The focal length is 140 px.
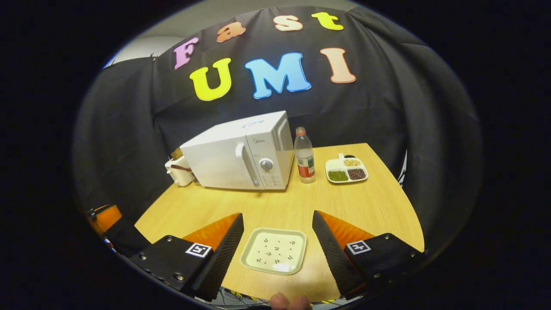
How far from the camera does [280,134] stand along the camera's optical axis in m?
0.43

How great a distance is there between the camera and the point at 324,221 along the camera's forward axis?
114 mm

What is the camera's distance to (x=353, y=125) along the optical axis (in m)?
0.64

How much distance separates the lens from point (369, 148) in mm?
569

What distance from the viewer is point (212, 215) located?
1.368 ft

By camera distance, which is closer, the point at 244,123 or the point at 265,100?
the point at 244,123

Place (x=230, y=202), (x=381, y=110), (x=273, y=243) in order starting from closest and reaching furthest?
1. (x=273, y=243)
2. (x=230, y=202)
3. (x=381, y=110)

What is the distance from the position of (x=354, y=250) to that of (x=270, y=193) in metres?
0.43

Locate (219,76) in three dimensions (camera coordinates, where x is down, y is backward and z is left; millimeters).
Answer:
(-563, -637, 344)

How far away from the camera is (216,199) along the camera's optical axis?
497 millimetres

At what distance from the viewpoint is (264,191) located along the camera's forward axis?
0.49 meters

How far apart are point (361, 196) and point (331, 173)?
0.16 metres

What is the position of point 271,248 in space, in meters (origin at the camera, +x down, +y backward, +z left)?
(0.250, -0.270, 0.012)

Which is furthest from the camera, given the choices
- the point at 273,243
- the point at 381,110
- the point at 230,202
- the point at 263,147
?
the point at 381,110

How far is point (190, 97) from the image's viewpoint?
0.72m

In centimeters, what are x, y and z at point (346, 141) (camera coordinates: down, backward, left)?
(-10.8, -68.6, -39.1)

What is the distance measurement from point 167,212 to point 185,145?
0.38m

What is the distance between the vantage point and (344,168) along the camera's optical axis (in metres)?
0.47

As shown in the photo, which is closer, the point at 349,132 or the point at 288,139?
the point at 288,139

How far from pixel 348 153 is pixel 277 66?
630 mm

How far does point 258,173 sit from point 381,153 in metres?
0.73

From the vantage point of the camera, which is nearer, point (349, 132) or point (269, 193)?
point (269, 193)

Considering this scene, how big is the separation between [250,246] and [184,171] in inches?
22.76
